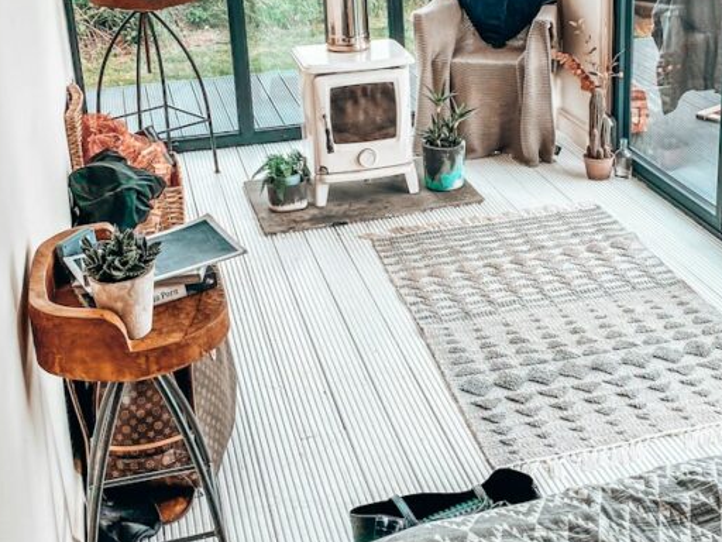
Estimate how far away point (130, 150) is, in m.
3.740
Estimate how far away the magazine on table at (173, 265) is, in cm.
227.9
